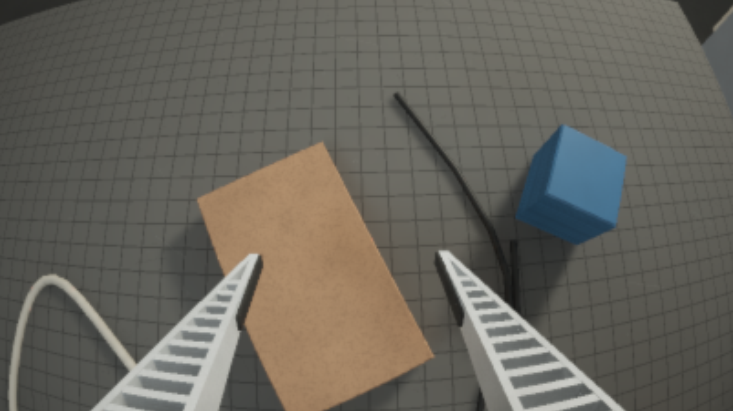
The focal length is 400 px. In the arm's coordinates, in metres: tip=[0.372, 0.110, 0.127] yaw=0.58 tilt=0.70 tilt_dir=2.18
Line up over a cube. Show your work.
Cube: at (573, 187)
Spot straight below the gripper: (352, 283)
Offset right in the picture ≈ 0.123 m
Offset up in the picture ≈ 0.041 m
Picture right, in the arm's axes = (cos(yaw), sin(yaw)) = (cos(0.58), sin(0.58)) = (0.836, 0.548)
Picture up, in the arm's axes = (-sin(yaw), cos(yaw)) = (-0.548, 0.836)
Move = offset right × picture right + offset up × picture up = 0.123 × (0.836, 0.548) + 0.041 × (-0.548, 0.836) = (0.080, 0.102) m
Target = tip + move = (0.372, 0.110) + (0.080, 0.102) = (0.452, 0.212) m
Distance to move = √(0.080² + 0.102²) = 0.130 m
Already lined up (within 0.02 m)? 0.130 ≥ 0.02, so no
